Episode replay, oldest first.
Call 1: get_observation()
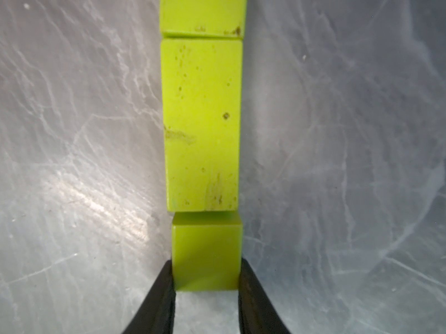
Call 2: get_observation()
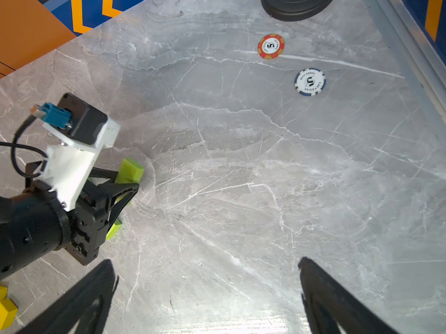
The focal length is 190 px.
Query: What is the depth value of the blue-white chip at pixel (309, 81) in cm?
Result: 28.0 cm.
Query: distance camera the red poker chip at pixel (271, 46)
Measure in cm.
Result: 30.2 cm.
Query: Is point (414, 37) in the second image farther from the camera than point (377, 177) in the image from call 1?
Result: Yes.
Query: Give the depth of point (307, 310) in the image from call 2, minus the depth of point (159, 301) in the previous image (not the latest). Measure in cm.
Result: 2.7 cm.
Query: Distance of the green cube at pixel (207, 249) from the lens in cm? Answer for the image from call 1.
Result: 8.0 cm.
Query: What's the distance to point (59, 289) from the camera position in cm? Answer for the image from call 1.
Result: 9.2 cm.
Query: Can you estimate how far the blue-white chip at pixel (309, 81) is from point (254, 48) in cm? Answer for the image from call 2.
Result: 10.4 cm.
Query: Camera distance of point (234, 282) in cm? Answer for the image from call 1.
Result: 8.4 cm.
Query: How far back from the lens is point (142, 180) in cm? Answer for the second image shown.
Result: 30.8 cm.
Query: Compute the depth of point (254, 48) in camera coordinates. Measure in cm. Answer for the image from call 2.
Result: 31.1 cm.
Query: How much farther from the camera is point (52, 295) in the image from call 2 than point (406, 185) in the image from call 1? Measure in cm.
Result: 20.2 cm.
